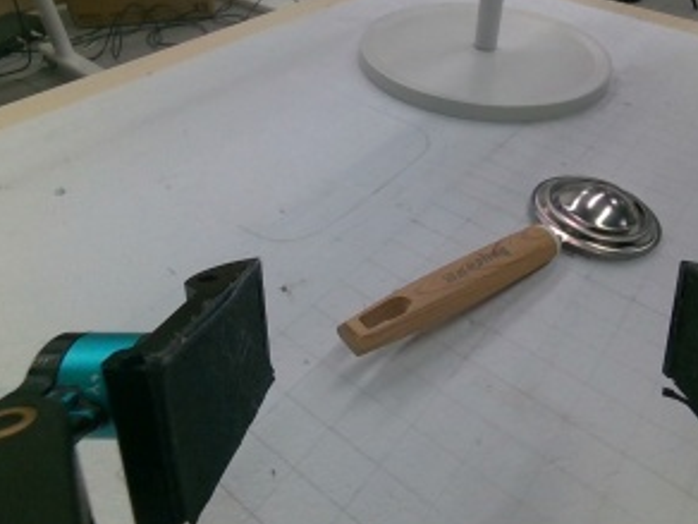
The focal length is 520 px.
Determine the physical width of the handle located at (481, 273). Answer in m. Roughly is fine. Best guess: 0.02 m.
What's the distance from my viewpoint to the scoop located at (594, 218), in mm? 285 mm or so.
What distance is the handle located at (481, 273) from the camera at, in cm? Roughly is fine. 23 cm from the camera.
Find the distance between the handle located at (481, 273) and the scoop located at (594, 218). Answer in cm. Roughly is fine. Around 9 cm.
